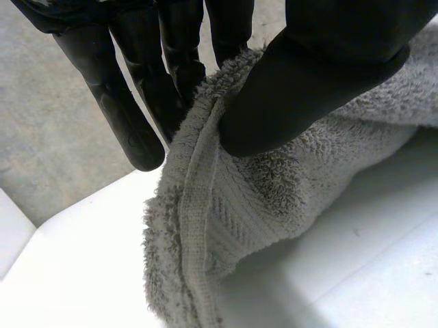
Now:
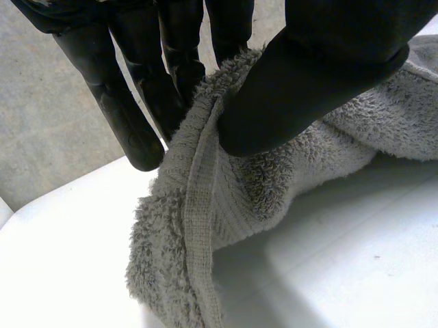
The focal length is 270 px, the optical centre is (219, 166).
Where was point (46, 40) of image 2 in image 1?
[60, 59]
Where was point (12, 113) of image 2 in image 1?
[32, 131]
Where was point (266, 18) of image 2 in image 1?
[275, 21]
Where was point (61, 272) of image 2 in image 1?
[90, 291]
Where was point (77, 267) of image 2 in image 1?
[106, 285]
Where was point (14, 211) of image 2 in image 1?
[36, 227]
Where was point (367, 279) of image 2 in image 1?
[421, 299]
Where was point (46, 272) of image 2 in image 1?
[75, 290]
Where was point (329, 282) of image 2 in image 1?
[378, 302]
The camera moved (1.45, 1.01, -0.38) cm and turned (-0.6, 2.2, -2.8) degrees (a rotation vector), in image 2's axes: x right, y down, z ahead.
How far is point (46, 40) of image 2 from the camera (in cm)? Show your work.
In image 1: (60, 59)
Lens distortion: small
Without the rotation = (60, 59) rotated by (0.6, -2.2, 2.8) degrees = (51, 45)
Parallax in x = 51 - 46 = 5 px, too small to triangulate
Estimated depth: about 53.5 cm
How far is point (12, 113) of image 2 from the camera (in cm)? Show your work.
In image 1: (32, 131)
Lens distortion: small
Without the rotation = (32, 131) rotated by (0.6, -2.2, 2.8) degrees = (18, 117)
Parallax in x = 18 - 12 = 6 px, too small to triangulate
Estimated depth: about 54.8 cm
